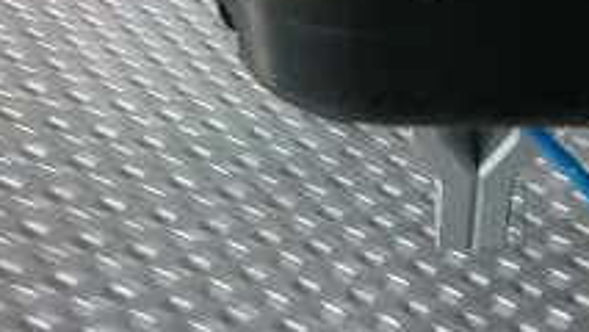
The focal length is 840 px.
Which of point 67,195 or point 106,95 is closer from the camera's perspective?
point 67,195

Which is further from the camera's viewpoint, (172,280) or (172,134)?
(172,134)

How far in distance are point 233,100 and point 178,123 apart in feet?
0.092

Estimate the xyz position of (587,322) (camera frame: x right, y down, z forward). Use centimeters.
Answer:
(10.4, 5.6, 28.9)

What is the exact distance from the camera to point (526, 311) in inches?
11.49

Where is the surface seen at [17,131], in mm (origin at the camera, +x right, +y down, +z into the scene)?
(-112, -14, 363)

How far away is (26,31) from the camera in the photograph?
1.369 ft

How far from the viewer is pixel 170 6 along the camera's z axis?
1.448 feet

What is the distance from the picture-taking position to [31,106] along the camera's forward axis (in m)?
0.374

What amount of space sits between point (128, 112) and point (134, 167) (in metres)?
0.037

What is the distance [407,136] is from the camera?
36.8 cm

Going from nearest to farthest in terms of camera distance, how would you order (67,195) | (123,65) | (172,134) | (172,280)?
(172,280) < (67,195) < (172,134) < (123,65)

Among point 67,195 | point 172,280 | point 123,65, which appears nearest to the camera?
point 172,280

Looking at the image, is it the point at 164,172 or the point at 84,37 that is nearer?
the point at 164,172

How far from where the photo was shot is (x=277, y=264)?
310mm

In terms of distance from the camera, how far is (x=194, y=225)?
0.322 meters

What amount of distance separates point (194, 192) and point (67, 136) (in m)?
0.062

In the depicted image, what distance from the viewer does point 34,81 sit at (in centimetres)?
38.8

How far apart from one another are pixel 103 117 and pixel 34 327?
0.111 m

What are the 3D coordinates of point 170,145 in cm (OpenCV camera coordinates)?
(-5.1, -0.9, 35.8)

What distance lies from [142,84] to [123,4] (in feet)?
0.233

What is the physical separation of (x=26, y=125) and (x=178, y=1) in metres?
0.118

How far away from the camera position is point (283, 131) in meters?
0.368
